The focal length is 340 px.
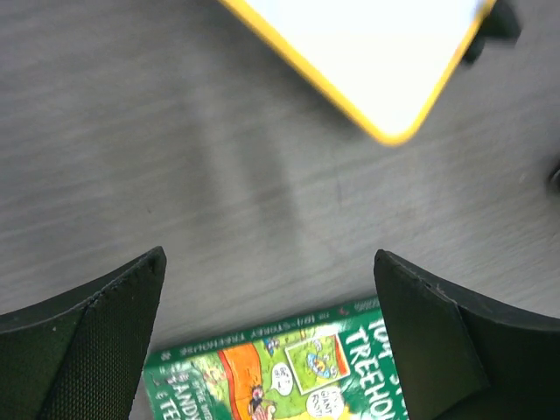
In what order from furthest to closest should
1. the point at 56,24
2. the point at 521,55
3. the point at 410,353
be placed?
the point at 521,55, the point at 56,24, the point at 410,353

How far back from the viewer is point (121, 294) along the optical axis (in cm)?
10.4

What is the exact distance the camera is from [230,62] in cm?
22.7

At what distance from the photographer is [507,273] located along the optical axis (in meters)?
0.279

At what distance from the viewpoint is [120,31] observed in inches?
8.49

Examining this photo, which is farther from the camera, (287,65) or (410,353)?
(287,65)

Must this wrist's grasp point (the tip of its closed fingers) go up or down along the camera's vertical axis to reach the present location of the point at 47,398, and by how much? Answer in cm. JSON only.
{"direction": "down", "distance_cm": 2.1}

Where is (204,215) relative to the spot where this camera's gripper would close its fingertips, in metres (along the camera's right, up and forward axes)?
(-0.050, 0.016, 0.089)

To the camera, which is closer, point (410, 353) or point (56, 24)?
point (410, 353)

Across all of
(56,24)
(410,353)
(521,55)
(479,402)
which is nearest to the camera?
(479,402)

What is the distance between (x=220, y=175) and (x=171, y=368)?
0.133 m

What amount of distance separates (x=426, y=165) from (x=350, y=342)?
14.1 cm

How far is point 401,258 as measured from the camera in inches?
5.14

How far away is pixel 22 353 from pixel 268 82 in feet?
0.683

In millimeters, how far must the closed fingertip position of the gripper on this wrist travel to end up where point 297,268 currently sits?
108

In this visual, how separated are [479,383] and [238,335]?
0.192 meters

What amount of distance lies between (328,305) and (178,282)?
4.43 inches

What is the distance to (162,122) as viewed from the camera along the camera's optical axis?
226 mm

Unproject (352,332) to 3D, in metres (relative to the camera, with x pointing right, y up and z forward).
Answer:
(0.050, -0.085, 0.241)

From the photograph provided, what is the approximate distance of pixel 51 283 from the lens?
23.0 cm

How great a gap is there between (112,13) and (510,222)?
1.067ft

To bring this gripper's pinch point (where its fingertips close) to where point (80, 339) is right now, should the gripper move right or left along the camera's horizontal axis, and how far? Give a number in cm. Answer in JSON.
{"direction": "left", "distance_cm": 4.5}

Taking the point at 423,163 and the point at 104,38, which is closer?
the point at 104,38

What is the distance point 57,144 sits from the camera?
0.720 ft

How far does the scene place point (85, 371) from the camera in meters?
0.085

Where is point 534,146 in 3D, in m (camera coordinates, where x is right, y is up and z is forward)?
(0.199, 0.051, 0.267)

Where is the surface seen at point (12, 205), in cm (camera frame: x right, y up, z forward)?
(-17.4, 0.4, 22.0)
